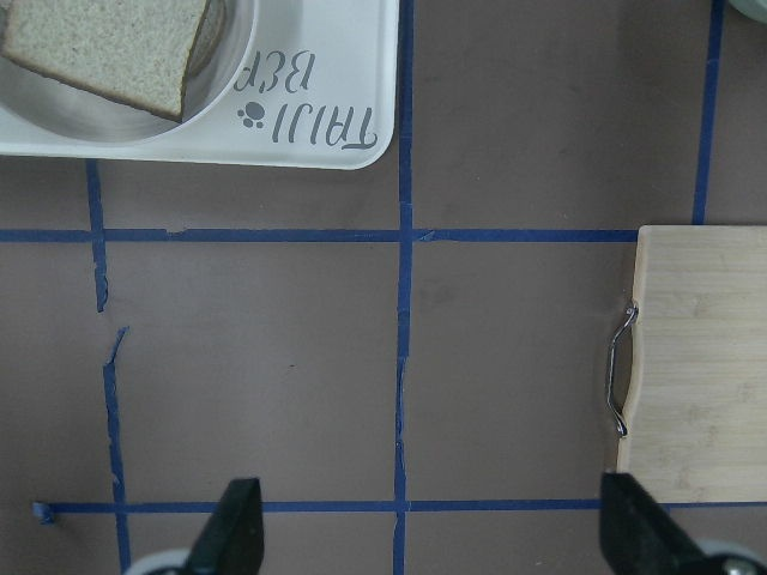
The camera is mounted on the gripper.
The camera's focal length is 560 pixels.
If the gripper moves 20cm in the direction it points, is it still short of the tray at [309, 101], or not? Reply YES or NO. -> YES
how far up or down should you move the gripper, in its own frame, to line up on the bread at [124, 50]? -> up by 19.2cm
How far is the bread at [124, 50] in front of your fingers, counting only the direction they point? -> 23.4cm
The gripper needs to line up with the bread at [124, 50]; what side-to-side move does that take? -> left by 18.8cm
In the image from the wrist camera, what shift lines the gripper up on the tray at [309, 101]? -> left by 7.1cm / up by 16.9cm
